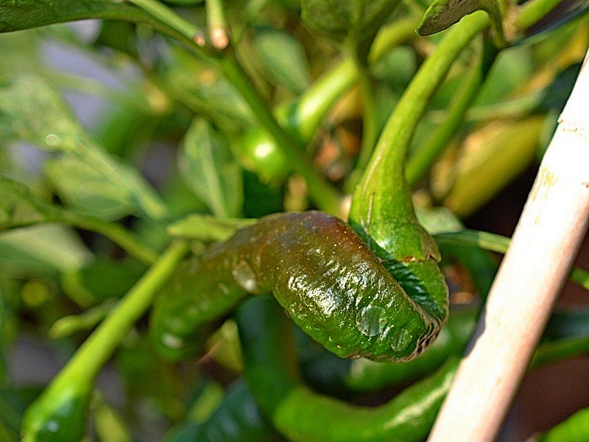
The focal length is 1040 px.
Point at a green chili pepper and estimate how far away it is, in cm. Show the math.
Location: (305, 289)
Edge pixels: (174, 276), (446, 303)
Span in pixels = √((446 − 174)² + (303 − 276)²) = 273 px
True span ≈ 4.8 cm
Distance = focal length × true span / span in pixels = 1040 × 4.8 / 273 = 18.3 cm
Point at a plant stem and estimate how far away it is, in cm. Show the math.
Location: (398, 144)
Edge pixels: (367, 239), (478, 11)
Span in pixels = √((478 − 367)² + (239 − 11)²) = 254 px
True span ≈ 4.8 cm
Distance = focal length × true span / span in pixels = 1040 × 4.8 / 254 = 19.7 cm
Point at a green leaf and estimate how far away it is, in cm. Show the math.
Location: (211, 169)
Edge pixels: (191, 124), (232, 216)
Span in pixels = √((232 − 191)² + (216 − 124)²) = 101 px
True span ≈ 2.6 cm
Distance = focal length × true span / span in pixels = 1040 × 2.6 / 101 = 26.8 cm
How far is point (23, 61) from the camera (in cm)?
36.6
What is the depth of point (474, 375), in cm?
20.0
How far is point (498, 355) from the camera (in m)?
0.198
